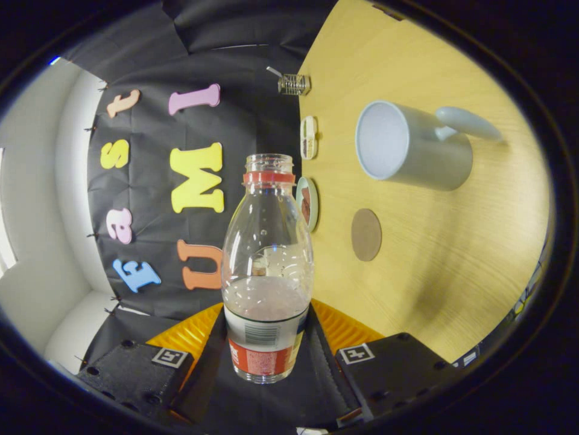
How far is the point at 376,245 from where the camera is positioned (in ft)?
0.969

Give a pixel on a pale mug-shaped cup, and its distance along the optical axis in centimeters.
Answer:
(411, 145), 11.4 centimeters

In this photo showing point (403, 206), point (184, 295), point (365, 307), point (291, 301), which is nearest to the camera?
point (291, 301)

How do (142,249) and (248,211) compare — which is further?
(142,249)

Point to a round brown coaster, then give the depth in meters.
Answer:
[366,234], 0.326 meters

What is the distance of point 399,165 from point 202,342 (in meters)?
0.187

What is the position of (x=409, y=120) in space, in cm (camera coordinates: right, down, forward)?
(9.3, -8.2, 10.5)

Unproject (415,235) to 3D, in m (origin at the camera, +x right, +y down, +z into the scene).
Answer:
(0.162, 0.025, 0.208)

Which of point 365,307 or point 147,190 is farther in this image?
point 147,190

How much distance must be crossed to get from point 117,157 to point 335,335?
1.181 metres

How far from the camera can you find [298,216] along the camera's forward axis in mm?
111

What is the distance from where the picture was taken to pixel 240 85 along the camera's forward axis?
2.326ft

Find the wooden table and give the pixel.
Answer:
[438,266]

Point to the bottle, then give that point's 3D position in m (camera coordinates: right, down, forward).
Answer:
(266, 266), at (-0.011, 0.029, 0.099)

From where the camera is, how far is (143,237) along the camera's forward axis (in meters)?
0.792

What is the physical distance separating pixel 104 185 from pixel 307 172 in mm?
1083

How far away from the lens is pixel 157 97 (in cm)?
63.5

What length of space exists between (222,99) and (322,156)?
61.4 cm

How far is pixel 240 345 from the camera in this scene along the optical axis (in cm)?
9.9

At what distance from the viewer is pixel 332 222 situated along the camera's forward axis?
483 mm

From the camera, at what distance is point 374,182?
0.300 metres
